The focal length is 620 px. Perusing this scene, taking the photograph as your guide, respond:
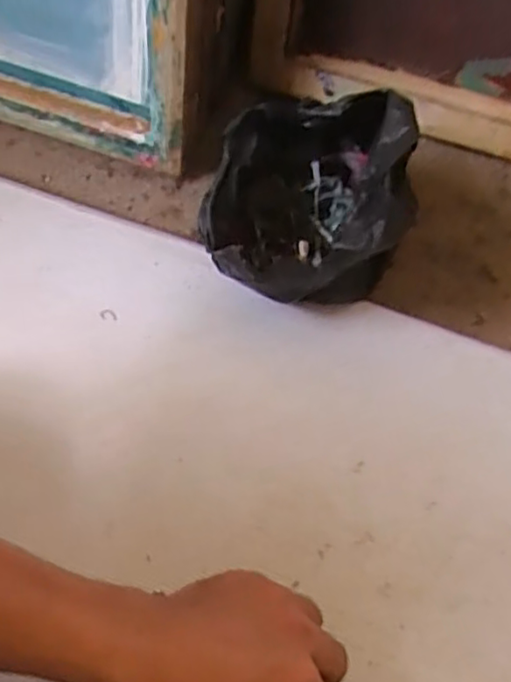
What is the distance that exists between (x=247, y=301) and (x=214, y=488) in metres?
0.156

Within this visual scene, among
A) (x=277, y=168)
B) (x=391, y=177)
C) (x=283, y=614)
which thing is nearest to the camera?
(x=283, y=614)

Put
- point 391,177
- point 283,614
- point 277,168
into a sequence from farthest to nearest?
point 277,168 → point 391,177 → point 283,614

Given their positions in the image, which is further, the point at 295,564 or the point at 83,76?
the point at 83,76

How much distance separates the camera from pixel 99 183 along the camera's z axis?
0.592 metres

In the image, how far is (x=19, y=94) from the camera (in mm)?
577

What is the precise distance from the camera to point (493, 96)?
0.596 m

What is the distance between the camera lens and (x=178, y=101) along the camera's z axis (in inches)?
20.48

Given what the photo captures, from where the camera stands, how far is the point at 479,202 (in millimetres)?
592

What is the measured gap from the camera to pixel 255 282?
18.62 inches

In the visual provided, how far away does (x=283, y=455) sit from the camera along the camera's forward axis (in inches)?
18.38

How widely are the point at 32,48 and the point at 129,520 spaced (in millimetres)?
424

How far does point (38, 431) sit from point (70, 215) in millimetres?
196

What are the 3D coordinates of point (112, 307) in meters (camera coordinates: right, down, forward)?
(-0.116, -0.027, 0.506)

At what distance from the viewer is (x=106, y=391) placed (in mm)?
484

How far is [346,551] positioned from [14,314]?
320 mm

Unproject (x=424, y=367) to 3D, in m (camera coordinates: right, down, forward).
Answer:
(0.135, 0.021, 0.495)

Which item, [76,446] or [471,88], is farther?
[471,88]

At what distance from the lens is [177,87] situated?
51.2 cm

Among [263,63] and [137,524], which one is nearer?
[137,524]

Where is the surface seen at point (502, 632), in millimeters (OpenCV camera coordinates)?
(169, 200, 420)

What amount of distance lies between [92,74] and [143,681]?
0.493m

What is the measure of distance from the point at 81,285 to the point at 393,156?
0.270m
